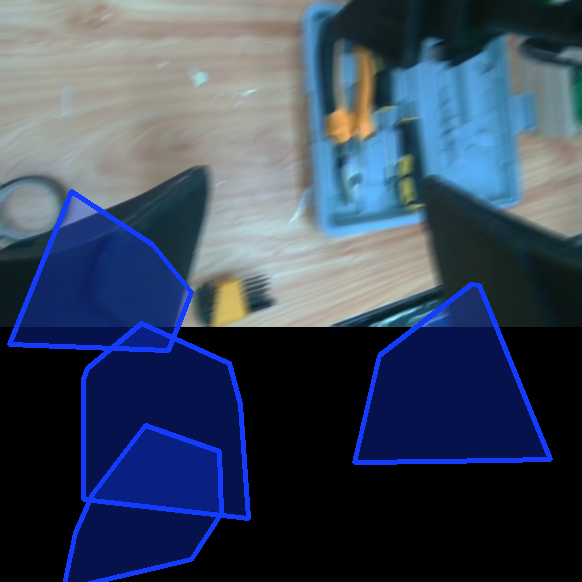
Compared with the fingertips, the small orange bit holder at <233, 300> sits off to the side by 0.061m left.
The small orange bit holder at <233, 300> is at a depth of 0.284m.
